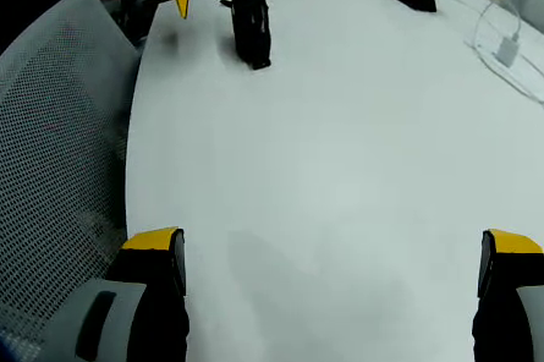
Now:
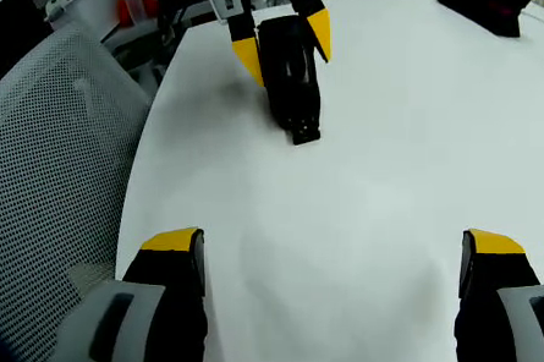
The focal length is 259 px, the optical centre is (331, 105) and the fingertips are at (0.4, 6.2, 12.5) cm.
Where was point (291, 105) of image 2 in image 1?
[251, 46]
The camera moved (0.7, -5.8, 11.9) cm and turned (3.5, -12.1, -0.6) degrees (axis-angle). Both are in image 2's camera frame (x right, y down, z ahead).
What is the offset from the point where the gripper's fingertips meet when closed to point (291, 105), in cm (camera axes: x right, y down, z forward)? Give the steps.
Match in image 1: (251, 46)
Lens distortion: too large to triangulate
Estimated depth ≈ 21.4 cm
Right of the camera = (x - centre x) × depth / focal length = (291 - 331) × 21.4 / 259 = -3.3 cm
Down from the camera = (y - centre y) × depth / focal length = (105 - 105) × 21.4 / 259 = 0.0 cm
Offset = (right, down, depth) - fingertips = (-3.3, 0.0, 21.4) - (0.4, 6.2, 12.5) = (-3.7, -6.2, 8.9) cm
Between the fingers? no
